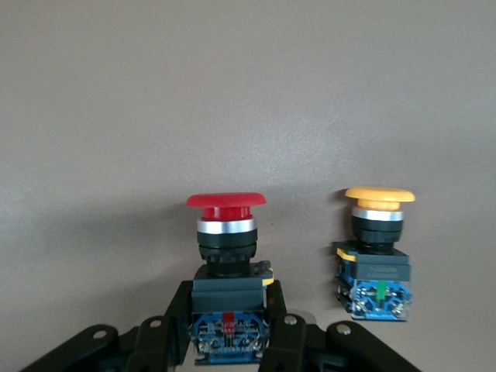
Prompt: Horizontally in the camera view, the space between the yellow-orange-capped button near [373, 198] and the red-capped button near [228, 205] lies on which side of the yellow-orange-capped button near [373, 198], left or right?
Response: left

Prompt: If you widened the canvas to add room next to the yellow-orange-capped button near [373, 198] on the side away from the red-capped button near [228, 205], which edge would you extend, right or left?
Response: right

